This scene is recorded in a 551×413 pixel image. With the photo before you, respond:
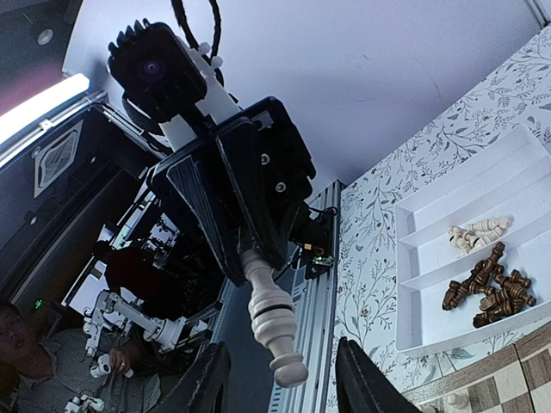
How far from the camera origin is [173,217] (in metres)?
0.187

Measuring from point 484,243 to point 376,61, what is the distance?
0.487m

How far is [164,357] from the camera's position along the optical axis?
104.0cm

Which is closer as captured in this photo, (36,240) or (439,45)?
(439,45)

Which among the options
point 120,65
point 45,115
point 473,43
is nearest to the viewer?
point 120,65

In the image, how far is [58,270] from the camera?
239.1cm

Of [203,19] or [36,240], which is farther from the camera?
[36,240]

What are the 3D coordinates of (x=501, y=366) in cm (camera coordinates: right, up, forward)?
(21.4, -15.4, 19.3)

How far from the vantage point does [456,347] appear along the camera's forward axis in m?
0.266

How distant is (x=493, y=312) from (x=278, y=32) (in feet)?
2.224

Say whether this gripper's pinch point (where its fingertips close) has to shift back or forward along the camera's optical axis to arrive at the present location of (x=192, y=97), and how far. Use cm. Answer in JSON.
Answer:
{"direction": "forward", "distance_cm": 4.8}

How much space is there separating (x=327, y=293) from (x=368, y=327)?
145 millimetres

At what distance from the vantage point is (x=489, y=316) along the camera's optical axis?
248 millimetres

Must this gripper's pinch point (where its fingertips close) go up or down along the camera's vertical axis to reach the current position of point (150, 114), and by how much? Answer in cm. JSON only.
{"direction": "up", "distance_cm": 10.0}

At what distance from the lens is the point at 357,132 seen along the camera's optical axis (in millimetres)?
729

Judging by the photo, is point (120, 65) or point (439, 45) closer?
point (120, 65)

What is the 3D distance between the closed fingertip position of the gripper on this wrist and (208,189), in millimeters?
84

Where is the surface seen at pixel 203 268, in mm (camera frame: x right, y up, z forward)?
(-945, -830, 3653)

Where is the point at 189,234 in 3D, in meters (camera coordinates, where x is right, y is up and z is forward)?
(-0.061, -0.021, 0.200)

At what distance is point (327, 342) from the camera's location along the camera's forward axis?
45.6 cm

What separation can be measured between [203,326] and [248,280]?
955 millimetres

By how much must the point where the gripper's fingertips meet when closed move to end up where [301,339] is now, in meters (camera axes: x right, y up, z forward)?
(0.045, -0.200, 0.416)

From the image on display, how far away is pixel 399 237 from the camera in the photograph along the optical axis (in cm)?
43.5

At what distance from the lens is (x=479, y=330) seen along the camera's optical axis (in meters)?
0.232

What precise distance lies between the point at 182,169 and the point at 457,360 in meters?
0.338

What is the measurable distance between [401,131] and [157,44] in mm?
702

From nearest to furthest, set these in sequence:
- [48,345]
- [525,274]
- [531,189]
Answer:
1. [525,274]
2. [531,189]
3. [48,345]
